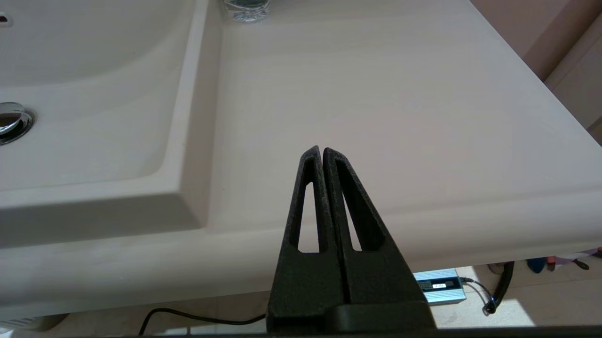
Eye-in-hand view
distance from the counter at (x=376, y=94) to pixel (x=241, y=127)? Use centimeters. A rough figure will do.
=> 16 centimeters.
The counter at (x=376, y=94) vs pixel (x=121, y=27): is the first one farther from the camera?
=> Nope.
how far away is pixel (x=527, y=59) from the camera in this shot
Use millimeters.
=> 695 millimeters.
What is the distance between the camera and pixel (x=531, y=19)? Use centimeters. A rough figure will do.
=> 62 centimeters.
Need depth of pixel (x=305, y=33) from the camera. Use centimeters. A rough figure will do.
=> 42 centimeters.
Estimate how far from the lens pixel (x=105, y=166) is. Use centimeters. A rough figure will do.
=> 34 centimeters.
